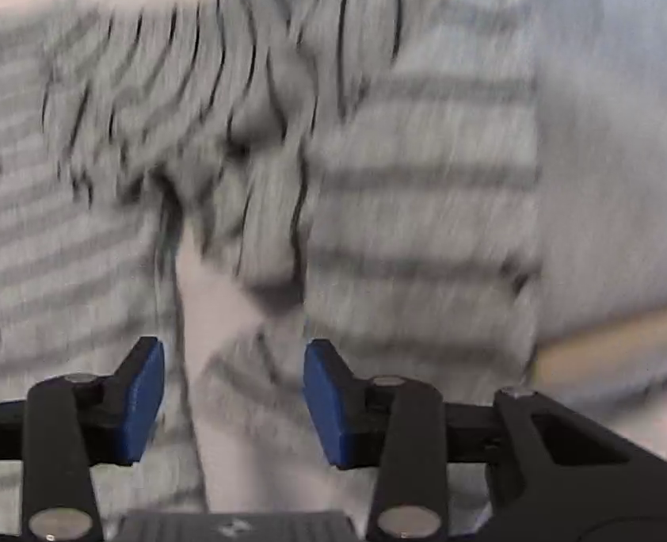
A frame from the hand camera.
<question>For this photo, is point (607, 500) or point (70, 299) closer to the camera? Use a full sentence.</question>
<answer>Weighing point (607, 500) against point (70, 299) for camera distance, the nearer is point (607, 500).</answer>
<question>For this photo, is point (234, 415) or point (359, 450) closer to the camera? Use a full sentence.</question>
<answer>Weighing point (234, 415) against point (359, 450) for camera distance, the nearer is point (359, 450).</answer>
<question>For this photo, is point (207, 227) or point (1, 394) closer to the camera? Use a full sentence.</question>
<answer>Weighing point (207, 227) against point (1, 394) for camera distance, the nearer is point (1, 394).</answer>
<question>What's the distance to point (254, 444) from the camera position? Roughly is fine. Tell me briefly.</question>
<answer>The camera's distance to point (254, 444) comes out to 23 centimeters.</answer>
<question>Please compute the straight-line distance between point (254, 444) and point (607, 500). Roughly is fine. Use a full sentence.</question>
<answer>The real-world distance between point (254, 444) and point (607, 500) is approximately 19 centimeters.</answer>
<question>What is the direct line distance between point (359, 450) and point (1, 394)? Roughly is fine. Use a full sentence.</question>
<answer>The direct distance between point (359, 450) and point (1, 394) works out to 20 centimeters.</answer>
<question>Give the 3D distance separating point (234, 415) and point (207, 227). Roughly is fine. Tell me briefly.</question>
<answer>The straight-line distance between point (234, 415) and point (207, 227) is 9 centimeters.</answer>
